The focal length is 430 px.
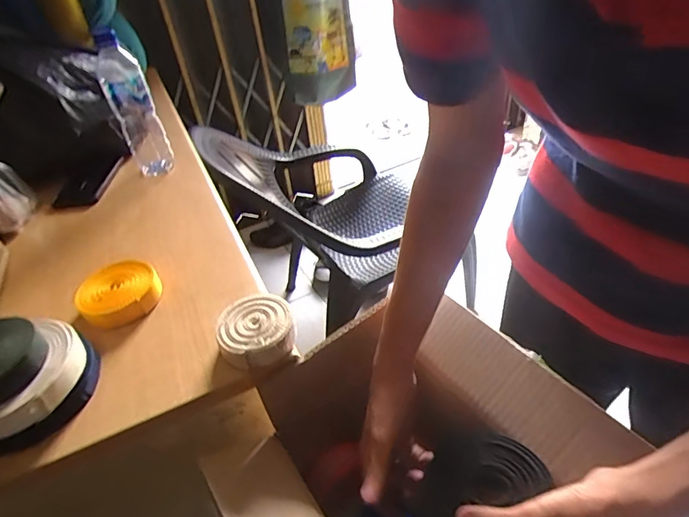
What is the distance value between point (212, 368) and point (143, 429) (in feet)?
0.27

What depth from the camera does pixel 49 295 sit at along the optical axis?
0.56 m

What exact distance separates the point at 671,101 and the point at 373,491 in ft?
1.20

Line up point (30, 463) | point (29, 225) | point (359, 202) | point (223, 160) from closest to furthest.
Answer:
point (30, 463) < point (29, 225) < point (223, 160) < point (359, 202)

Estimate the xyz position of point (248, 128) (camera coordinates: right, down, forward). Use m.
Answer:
(-0.386, -0.522, 1.734)

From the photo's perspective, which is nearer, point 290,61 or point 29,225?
point 29,225

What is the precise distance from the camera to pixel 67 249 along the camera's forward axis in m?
0.62

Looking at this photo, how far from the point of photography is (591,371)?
0.49 m

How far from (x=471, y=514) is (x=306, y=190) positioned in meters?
1.83

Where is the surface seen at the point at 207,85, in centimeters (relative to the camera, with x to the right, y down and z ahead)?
(-50.5, -63.6, 158.3)

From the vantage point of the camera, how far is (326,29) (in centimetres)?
154.4

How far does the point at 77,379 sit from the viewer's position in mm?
399

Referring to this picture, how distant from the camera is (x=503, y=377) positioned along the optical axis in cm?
46.0

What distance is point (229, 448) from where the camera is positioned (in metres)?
0.43

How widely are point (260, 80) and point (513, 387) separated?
1555 millimetres

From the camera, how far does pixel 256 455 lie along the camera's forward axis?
1.462ft

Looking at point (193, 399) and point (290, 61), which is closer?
point (193, 399)

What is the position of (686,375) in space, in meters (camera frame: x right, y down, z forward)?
(0.348, 0.119, 0.438)

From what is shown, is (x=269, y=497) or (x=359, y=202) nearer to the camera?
(x=269, y=497)

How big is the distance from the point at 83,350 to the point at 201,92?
135.7 centimetres

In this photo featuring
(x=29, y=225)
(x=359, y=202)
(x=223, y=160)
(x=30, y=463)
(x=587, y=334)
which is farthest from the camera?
(x=359, y=202)

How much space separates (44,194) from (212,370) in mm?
534

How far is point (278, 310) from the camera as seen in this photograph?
0.45 metres
